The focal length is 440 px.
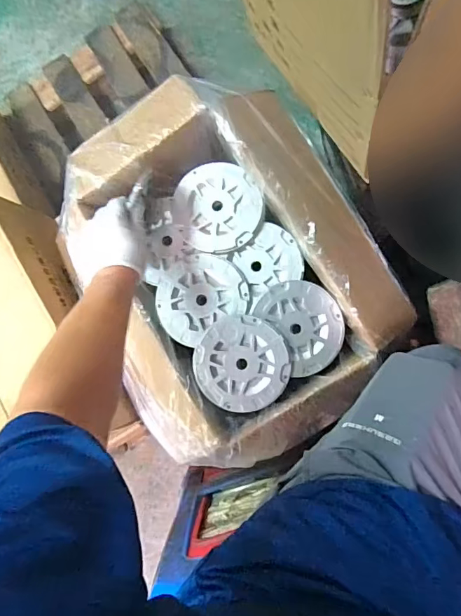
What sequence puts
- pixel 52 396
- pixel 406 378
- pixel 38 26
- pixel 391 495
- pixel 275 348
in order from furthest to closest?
pixel 38 26, pixel 275 348, pixel 406 378, pixel 391 495, pixel 52 396

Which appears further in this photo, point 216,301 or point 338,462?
point 216,301

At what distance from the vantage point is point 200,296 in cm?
65.8

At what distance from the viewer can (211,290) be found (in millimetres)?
657

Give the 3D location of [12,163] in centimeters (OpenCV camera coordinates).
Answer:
(-52.2, -34.7, 106.1)

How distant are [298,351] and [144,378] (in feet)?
0.778

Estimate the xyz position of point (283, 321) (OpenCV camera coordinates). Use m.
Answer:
(0.077, 0.020, 0.643)

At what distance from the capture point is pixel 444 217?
766mm

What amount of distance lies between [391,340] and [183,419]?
1.039 ft

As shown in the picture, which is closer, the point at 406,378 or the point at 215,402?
the point at 406,378

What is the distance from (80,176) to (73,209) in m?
0.054

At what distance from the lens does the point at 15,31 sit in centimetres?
134.3

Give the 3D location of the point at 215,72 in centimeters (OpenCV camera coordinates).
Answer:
(-4.2, -65.7, 123.6)

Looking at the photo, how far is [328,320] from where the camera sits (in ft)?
2.114

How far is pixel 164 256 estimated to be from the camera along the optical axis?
2.247ft

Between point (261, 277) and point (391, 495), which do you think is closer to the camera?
point (391, 495)

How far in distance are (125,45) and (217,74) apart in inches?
10.03

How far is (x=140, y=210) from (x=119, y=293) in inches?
5.94

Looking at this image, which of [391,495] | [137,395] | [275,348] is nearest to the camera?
[391,495]

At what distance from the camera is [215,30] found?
122.0 centimetres

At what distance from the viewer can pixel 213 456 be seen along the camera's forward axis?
0.641 metres

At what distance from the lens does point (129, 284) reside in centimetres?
51.4

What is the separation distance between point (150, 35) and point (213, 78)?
0.199 meters
